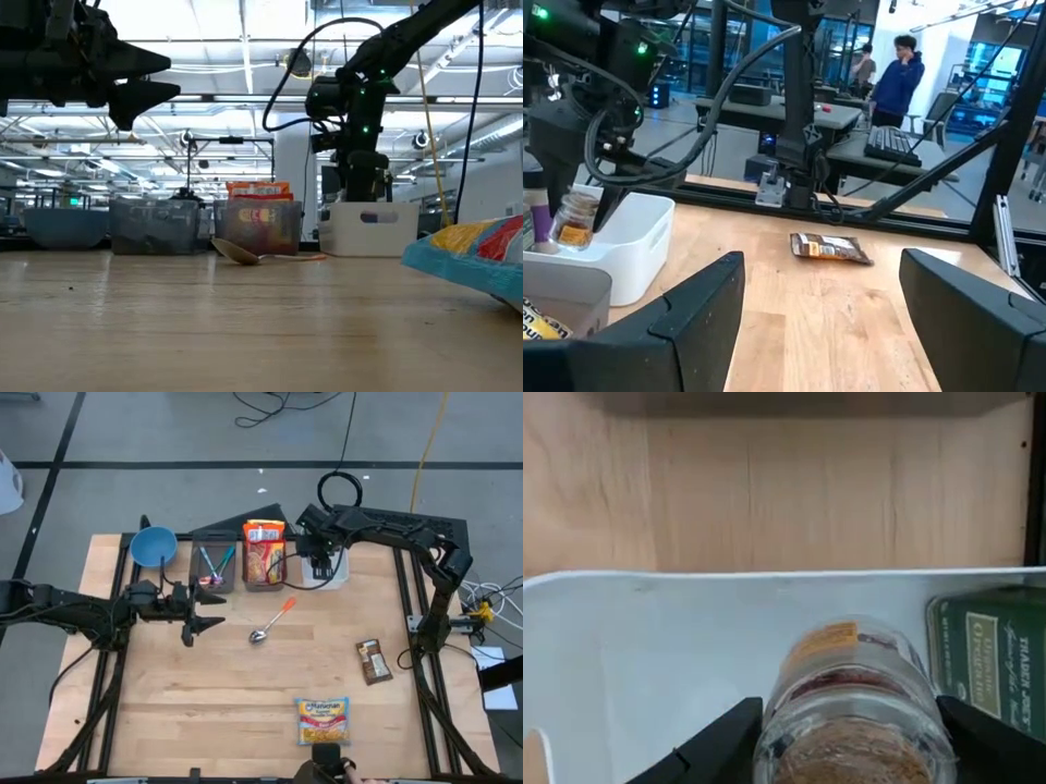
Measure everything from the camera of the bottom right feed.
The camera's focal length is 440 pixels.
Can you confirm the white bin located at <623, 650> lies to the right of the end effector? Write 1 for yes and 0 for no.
0
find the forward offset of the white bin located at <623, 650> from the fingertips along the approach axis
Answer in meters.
Around 0.063 m
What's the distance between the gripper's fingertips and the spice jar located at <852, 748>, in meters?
Around 0.029 m
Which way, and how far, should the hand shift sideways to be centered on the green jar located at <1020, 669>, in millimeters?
Right 52 mm
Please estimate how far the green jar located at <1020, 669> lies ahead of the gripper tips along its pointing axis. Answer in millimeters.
Around 20 mm
